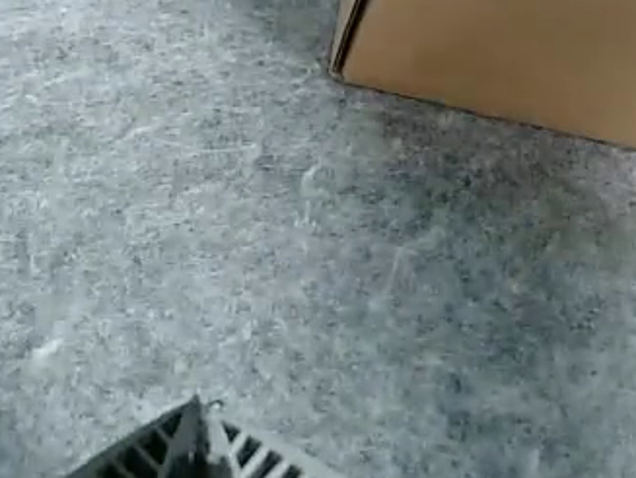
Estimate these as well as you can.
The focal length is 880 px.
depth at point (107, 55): 21 cm.
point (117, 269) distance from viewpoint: 18 cm.
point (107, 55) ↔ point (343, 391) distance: 10 cm.
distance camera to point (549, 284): 20 cm.
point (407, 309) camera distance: 19 cm.
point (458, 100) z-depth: 22 cm.
